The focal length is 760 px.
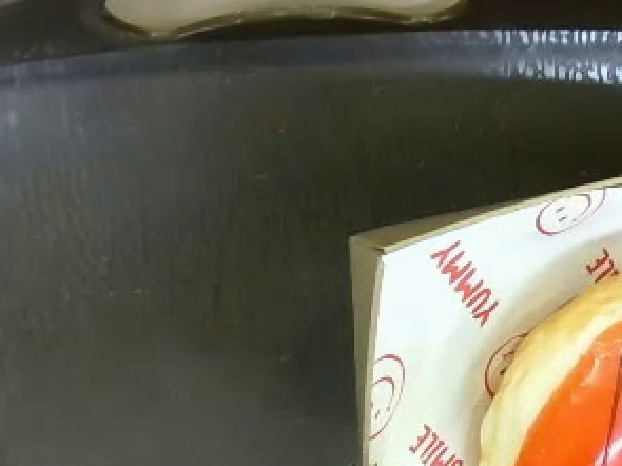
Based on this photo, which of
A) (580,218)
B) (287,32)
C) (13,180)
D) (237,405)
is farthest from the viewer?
(237,405)

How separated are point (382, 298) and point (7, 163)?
0.412 ft

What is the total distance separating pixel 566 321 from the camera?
0.466 feet

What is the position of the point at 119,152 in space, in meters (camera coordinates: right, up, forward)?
(-0.052, 0.022, 0.201)

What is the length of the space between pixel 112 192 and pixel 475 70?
0.102 m

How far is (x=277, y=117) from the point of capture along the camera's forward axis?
19.5 centimetres

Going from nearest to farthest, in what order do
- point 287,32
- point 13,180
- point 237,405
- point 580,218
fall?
point 580,218 → point 287,32 → point 13,180 → point 237,405

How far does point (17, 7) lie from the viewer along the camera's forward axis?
0.167m

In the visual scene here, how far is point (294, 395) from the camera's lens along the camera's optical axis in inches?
8.93

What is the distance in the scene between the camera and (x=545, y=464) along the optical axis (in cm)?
14.0

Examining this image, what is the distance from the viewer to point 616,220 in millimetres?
144

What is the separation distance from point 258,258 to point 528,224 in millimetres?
91

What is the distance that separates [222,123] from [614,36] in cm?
10.3

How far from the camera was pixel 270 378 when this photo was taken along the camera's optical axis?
225 millimetres

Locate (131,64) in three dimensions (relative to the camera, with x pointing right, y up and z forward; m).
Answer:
(-0.047, 0.044, 0.192)

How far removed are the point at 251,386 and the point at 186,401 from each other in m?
0.022

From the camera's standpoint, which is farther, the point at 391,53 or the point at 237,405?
the point at 237,405

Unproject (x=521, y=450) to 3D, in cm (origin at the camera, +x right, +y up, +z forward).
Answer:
(4.1, -4.3, 14.2)

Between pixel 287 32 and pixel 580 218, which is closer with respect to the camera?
pixel 580 218

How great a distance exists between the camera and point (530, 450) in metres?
0.141

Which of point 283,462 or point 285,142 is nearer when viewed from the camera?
point 285,142

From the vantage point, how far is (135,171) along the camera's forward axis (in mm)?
203
